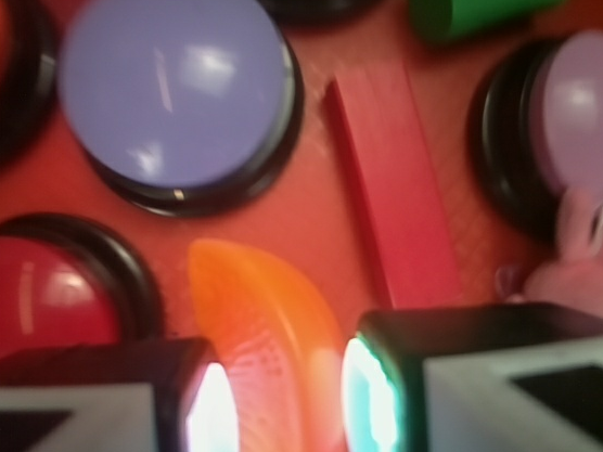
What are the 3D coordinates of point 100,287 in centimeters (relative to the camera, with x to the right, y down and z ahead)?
(-6.6, 2.0, 11.2)

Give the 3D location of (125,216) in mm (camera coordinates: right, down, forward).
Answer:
(-70, -4, 138)

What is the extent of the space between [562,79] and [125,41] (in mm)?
144

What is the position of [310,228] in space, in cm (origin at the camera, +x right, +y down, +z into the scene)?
(0.4, 0.1, 14.6)

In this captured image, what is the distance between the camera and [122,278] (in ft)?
0.401

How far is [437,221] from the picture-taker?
0.136m

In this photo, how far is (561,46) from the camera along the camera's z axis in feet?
0.398

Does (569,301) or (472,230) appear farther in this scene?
(472,230)

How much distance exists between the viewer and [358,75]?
132 millimetres

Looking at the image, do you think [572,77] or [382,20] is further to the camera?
[382,20]

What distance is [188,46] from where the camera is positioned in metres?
0.107

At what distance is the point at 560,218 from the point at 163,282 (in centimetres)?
14.5

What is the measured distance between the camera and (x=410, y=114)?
0.441 ft

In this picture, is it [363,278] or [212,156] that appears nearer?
[212,156]

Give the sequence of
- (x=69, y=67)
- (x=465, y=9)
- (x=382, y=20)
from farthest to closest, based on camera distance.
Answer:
1. (x=382, y=20)
2. (x=465, y=9)
3. (x=69, y=67)

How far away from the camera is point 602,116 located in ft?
0.382

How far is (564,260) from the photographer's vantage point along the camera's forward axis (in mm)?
120

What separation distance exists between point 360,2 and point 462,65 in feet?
0.167

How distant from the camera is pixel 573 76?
118 millimetres

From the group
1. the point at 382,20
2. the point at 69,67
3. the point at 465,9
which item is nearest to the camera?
the point at 69,67

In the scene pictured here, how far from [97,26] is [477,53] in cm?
14.8

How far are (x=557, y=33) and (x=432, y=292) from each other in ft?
0.447

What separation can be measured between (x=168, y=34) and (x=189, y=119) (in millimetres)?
27
